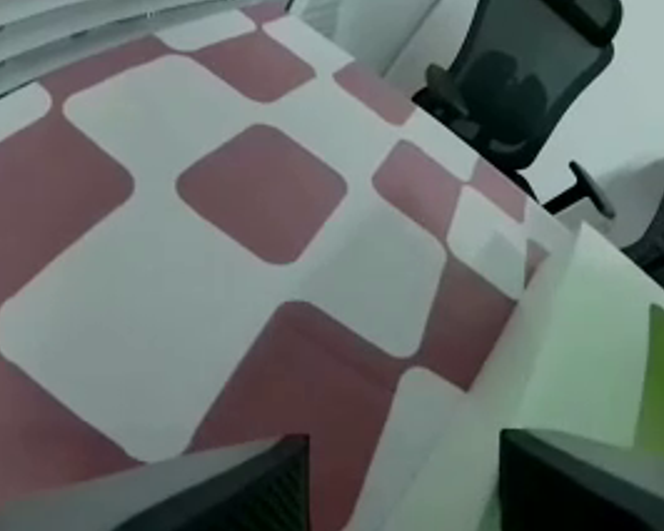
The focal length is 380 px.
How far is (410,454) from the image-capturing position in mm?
152

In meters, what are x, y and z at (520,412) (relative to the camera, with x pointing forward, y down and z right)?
(0.126, 0.057, 0.069)

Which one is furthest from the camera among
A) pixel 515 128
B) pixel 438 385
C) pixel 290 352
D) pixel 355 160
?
pixel 515 128

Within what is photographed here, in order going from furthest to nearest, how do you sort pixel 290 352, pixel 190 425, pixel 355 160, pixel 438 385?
pixel 355 160 → pixel 438 385 → pixel 290 352 → pixel 190 425

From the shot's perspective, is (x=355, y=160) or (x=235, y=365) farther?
(x=355, y=160)

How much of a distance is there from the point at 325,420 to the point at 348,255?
0.085 metres

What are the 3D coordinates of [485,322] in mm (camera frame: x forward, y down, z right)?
(216, 36, 93)

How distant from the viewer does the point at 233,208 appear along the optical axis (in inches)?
7.16

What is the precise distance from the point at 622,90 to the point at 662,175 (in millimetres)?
485

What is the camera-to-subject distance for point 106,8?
0.661ft

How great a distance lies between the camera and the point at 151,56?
0.688ft

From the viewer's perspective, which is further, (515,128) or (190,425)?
(515,128)

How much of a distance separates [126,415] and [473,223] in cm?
24.2

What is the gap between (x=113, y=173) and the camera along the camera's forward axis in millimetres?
163

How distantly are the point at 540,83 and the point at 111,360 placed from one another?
1.306 m

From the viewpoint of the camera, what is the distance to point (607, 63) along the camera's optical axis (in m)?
0.951

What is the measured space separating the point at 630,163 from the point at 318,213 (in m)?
1.778

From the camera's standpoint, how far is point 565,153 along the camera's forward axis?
1389mm

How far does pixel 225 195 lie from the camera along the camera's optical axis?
18.4 centimetres

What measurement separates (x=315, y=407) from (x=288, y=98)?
0.650 feet

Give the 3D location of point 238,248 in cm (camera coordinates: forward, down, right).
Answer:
(17.2, -0.8, -4.3)

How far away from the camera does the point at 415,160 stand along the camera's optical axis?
275 mm

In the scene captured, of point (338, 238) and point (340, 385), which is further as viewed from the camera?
point (338, 238)
